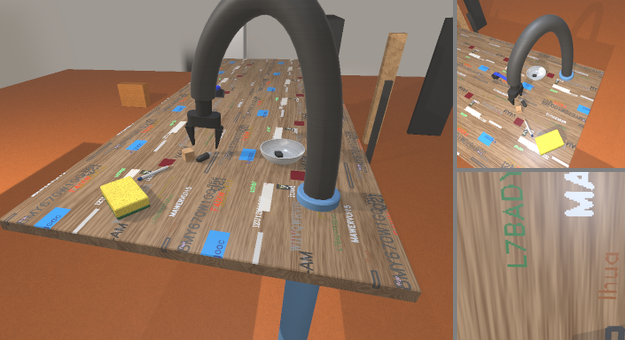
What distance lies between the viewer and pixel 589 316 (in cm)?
15.1

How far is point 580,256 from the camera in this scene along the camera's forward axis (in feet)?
0.461

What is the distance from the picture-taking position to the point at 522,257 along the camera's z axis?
0.476 feet

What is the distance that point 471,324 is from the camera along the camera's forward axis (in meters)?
0.163

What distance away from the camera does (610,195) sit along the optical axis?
5.05 inches

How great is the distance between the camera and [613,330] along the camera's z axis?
15.2cm
